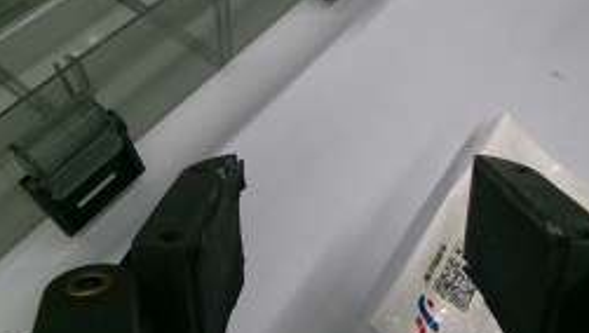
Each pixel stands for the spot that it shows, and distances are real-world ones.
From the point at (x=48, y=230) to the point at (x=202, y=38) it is 0.068 m.
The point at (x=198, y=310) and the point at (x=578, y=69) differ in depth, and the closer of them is the point at (x=198, y=310).
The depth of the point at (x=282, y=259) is 0.138 m.
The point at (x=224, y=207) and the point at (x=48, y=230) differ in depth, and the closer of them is the point at (x=224, y=207).
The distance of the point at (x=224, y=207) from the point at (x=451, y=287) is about 0.073 m.
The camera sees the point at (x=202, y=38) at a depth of 0.150 m.
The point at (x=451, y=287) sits 0.130 m from the camera.
